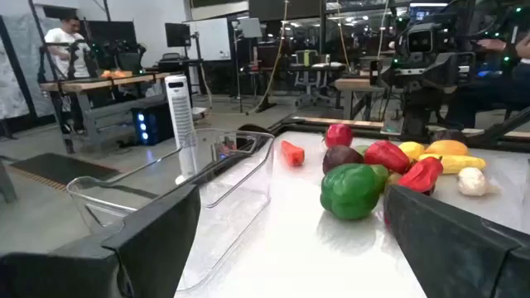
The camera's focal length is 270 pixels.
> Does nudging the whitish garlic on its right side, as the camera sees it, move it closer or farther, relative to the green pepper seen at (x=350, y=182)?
Closer
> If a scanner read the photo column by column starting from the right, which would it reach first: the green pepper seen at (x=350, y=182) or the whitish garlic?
The whitish garlic
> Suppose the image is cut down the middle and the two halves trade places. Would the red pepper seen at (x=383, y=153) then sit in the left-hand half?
Yes
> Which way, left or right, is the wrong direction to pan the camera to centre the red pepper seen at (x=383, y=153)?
Left
